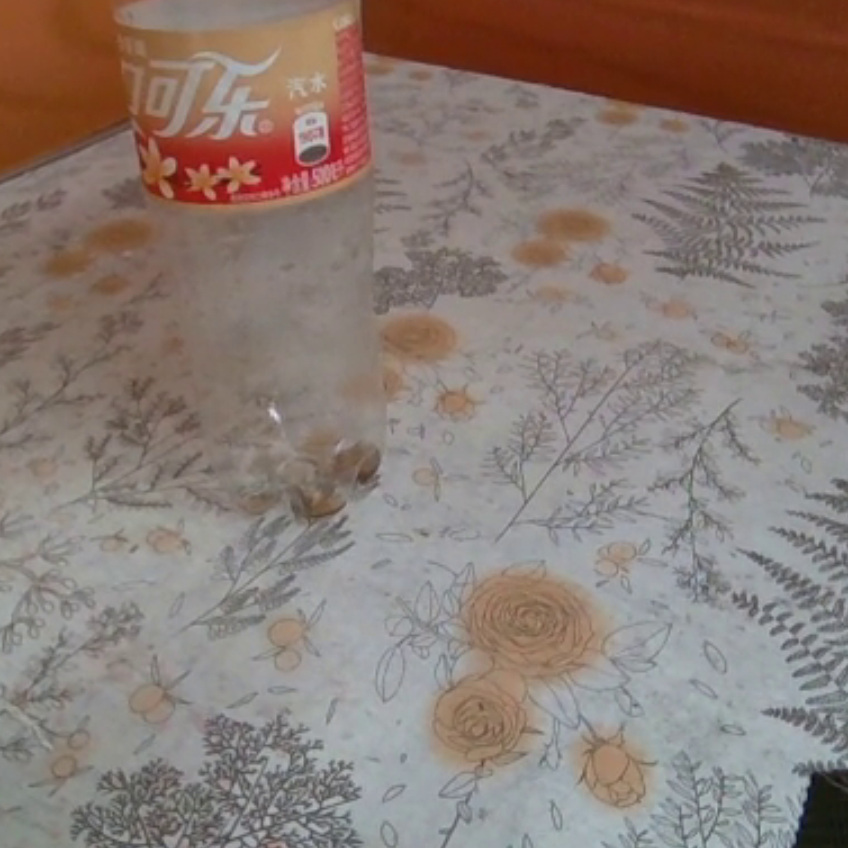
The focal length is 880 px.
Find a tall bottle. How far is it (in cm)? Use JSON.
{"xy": [239, 64], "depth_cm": 21.4}
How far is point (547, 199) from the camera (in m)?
0.514
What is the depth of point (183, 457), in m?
0.347
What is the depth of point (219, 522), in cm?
32.0
